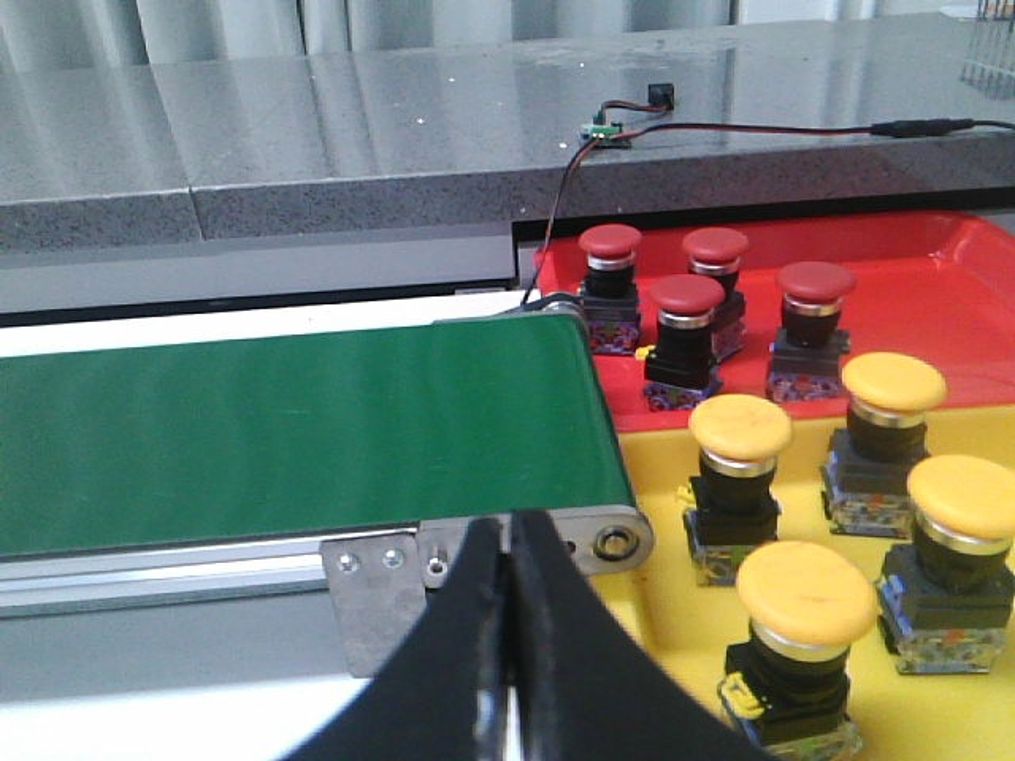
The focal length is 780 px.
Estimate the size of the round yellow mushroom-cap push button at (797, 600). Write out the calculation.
Actual size ≈ 3.6 cm
Endpoints: (759, 634), (846, 560)
Size in pixels = √((846 − 759)² + (634 − 560)²) = 114 px
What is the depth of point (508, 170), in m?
0.539
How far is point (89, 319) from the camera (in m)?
0.605
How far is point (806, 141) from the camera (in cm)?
54.2
